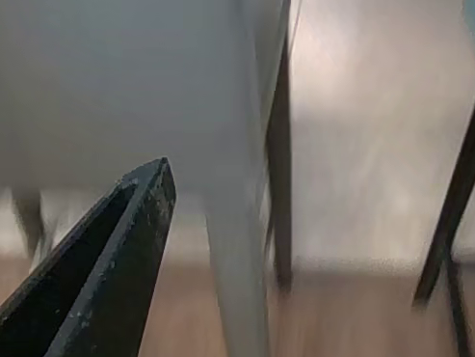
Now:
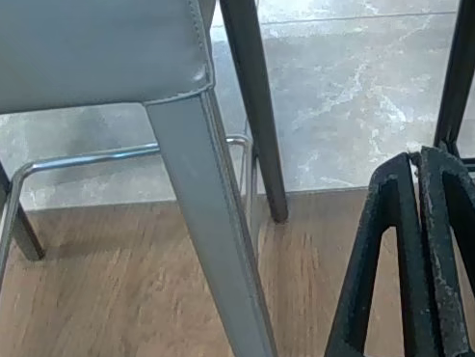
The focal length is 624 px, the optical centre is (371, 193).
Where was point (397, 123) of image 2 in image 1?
[401, 206]
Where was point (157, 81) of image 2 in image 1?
[221, 187]
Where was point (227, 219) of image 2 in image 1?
[256, 298]
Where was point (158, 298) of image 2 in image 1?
[164, 348]
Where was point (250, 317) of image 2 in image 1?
out of view
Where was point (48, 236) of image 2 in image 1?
hidden
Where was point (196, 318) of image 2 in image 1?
out of view
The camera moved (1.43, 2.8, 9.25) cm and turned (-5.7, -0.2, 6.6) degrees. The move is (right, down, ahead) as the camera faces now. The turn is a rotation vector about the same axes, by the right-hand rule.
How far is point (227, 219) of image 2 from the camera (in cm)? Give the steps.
Same point in image 1: (256, 298)
Lens distortion: small
Without the rotation = (256, 298) rotated by (5.7, 0.2, -6.6) degrees = (269, 247)
Disparity in x = 269 - 227 = 42 px
Pixels from centre = 269 - 371 = -102 px
Depth = (focal length × move right - pixels from centre × move ahead) / disparity = (624 × 1.43 - (-102) × 9.25) / 42 = (892.32 - (-943.5)) / 42 = 1835.82 / 42 = 43.7 cm
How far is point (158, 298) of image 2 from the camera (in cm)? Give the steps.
Same point in image 1: (164, 348)
Lens distortion: small
Without the rotation = (164, 348) rotated by (5.7, 0.2, -6.6) degrees = (186, 305)
Disparity in x = 186 - 158 = 28 px
Pixels from centre = 186 - 371 = -185 px
Depth = (focal length × move right - pixels from centre × move ahead) / disparity = (624 × 1.43 - (-185) × 9.25) / 28 = (892.32 - (-1711.25)) / 28 = 2603.57 / 28 = 93.0 cm
